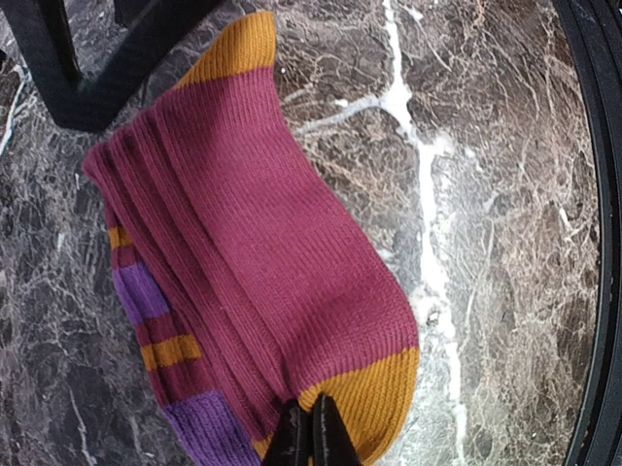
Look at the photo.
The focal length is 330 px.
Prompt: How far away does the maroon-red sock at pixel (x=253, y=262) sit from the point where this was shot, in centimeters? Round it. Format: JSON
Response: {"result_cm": 12}

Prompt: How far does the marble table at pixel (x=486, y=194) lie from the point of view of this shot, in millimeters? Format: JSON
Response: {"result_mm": 123}

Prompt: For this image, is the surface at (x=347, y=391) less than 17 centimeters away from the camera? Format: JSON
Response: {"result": true}

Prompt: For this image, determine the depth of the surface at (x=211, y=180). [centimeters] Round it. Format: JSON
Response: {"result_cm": 12}

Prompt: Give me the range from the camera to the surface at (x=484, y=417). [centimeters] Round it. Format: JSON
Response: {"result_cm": 11}

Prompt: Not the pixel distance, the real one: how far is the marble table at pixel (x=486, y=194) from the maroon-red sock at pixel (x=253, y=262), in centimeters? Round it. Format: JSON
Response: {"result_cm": 10}

